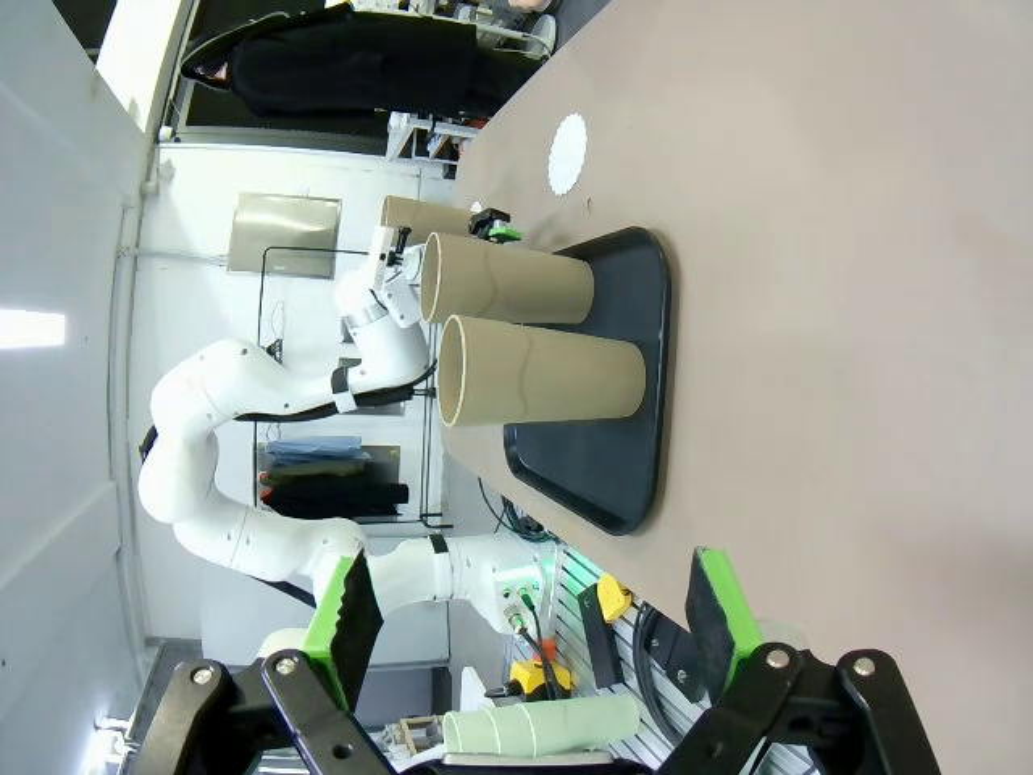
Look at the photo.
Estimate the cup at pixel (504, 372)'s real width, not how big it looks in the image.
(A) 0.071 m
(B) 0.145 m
(A) 0.071 m

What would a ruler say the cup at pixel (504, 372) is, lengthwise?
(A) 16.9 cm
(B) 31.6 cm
(A) 16.9 cm

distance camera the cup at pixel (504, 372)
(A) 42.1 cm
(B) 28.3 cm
(A) 42.1 cm

